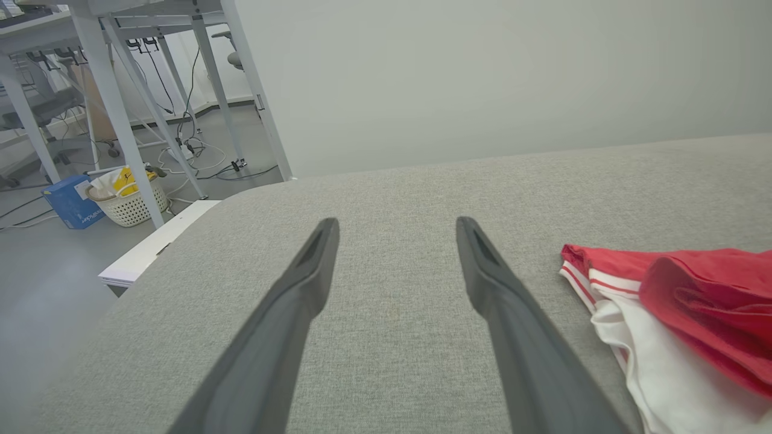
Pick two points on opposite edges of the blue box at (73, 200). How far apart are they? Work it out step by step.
True size ≈ 23.2 cm
Opposite edges: (63, 180), (87, 227)
Apparent size = √((87 − 63)² + (227 − 180)²) = 53 px
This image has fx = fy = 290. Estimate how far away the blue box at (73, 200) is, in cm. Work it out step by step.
Depth = focal length × true size / apparent size = 290 × 23.2 / 53 = 126.9 cm
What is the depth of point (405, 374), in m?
0.194
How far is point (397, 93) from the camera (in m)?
0.623
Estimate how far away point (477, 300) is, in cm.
8.4
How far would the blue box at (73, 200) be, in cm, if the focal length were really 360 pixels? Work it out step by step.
Depth = focal length × true size / apparent size = 360 × 23.2 / 53 = 157.6 cm
